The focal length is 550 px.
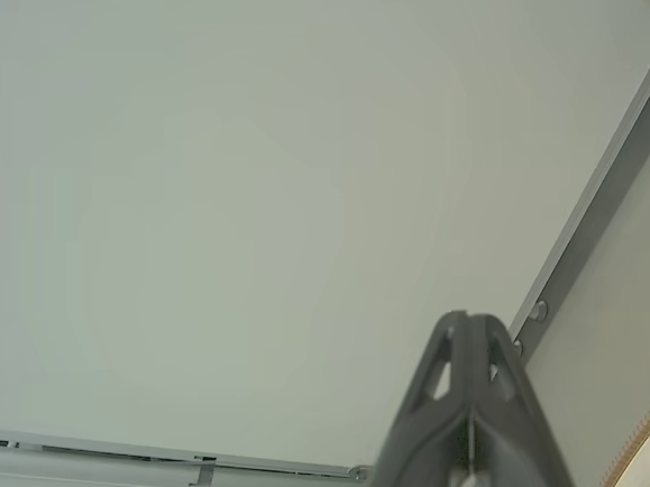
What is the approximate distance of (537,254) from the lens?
0.768m

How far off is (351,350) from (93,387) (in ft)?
1.240

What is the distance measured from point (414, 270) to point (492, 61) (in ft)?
0.995

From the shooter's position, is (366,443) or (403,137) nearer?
(403,137)

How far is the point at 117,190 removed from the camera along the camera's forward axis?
0.729m

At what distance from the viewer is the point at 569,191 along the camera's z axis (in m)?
0.719

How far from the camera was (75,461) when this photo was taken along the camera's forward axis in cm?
86.9

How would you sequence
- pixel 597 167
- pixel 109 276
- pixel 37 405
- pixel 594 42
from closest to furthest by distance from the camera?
pixel 594 42 < pixel 597 167 < pixel 109 276 < pixel 37 405

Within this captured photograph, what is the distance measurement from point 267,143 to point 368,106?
5.08 inches

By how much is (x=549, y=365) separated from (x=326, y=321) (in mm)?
362

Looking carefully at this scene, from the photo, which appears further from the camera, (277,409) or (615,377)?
(277,409)

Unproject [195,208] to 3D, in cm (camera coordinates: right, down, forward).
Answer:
(-15.5, -4.2, 74.4)

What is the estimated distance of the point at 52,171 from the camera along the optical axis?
713 millimetres

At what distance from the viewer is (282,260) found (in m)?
0.781

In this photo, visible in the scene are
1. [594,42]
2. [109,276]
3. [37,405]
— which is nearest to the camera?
[594,42]

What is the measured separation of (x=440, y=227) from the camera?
0.752m

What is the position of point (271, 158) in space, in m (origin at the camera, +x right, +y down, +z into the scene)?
(-0.061, -0.102, 0.711)

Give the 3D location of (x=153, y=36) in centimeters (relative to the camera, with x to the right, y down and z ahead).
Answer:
(-17.5, -21.7, 64.6)

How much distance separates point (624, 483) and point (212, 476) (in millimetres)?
691

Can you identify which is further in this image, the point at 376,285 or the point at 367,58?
the point at 376,285

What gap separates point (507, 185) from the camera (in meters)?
0.717

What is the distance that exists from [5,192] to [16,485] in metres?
0.395

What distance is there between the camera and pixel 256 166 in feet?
2.350
